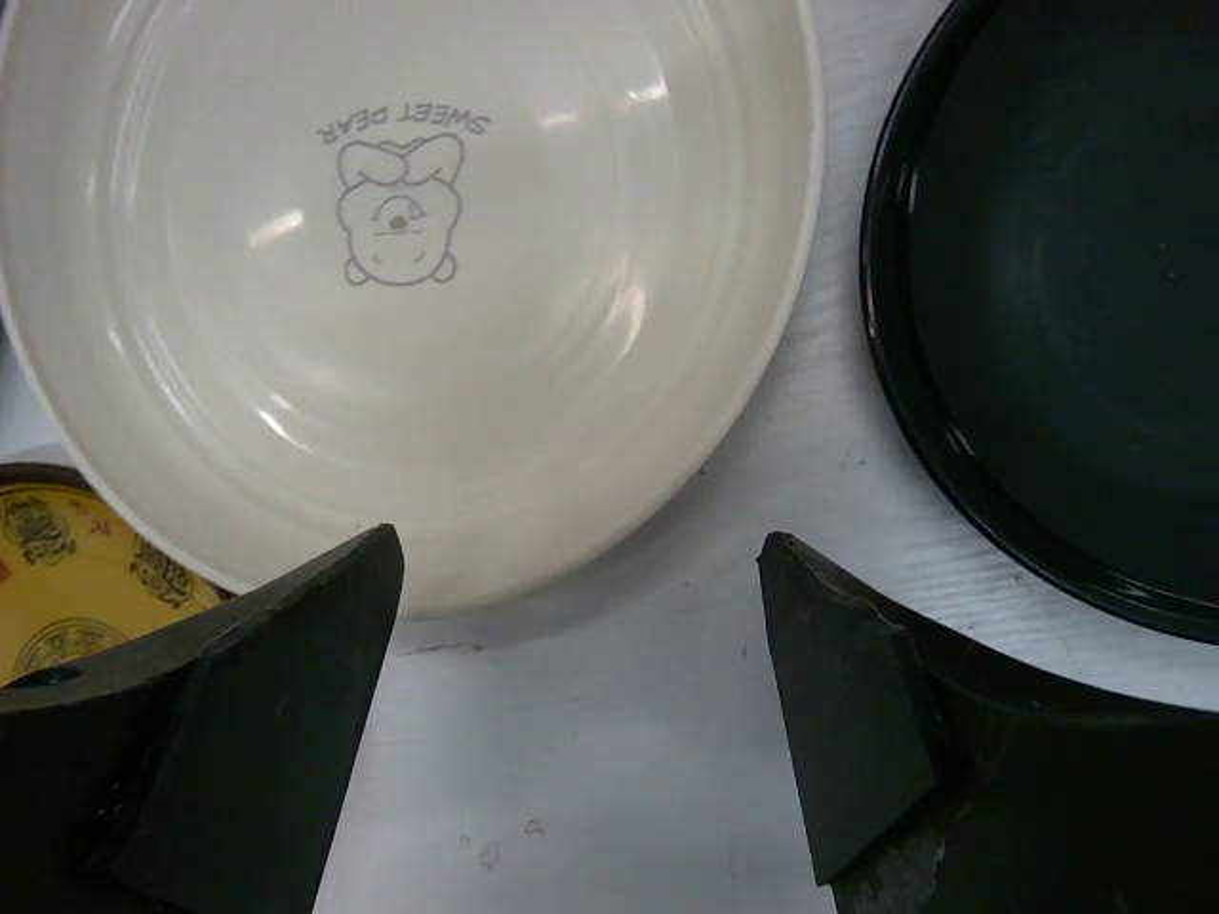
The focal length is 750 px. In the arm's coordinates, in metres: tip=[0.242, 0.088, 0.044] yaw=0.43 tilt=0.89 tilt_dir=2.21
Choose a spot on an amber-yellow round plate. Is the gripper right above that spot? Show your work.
Amber-yellow round plate: pixel (86, 585)
Where the gripper would land: (596, 543)
Error right in the image ~ -0.153 m
Error up in the image ~ -0.019 m
Image right, in the arm's axes = (cos(yaw), sin(yaw)) = (cos(0.43), sin(0.43)) = (0.909, 0.417)
Image up, in the arm's axes = (-sin(yaw), cos(yaw)) = (-0.417, 0.909)
Move = error right * image right + error up * image up = -0.153 * (0.909, 0.417) + (-0.019) * (-0.417, 0.909) = (-0.131, -0.081) m
Target = tip + move = (0.242, 0.088) + (-0.131, -0.081) = (0.111, 0.007) m
Distance to move = sqrt((-0.131)**2 + (-0.081)**2) = 0.154 m
Lined up (within 0.02 m)? 0.154 >= 0.02, so no
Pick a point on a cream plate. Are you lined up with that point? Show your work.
Cream plate: pixel (442, 271)
Where the gripper would land: (596, 543)
Error right in the image ~ -0.042 m
Error up in the image ~ 0.063 m
Image right, in the arm's axes = (cos(yaw), sin(yaw)) = (cos(0.43), sin(0.43)) = (0.909, 0.417)
Image up, in the arm's axes = (-sin(yaw), cos(yaw)) = (-0.417, 0.909)
Move = error right * image right + error up * image up = -0.042 * (0.909, 0.417) + 0.063 * (-0.417, 0.909) = (-0.064, 0.040) m
Target = tip + move = (0.242, 0.088) + (-0.064, 0.040) = (0.178, 0.128) m
Distance to move = sqrt((-0.064)**2 + 0.040**2) = 0.075 m
Lined up (within 0.02 m)? 0.075 >= 0.02, so no
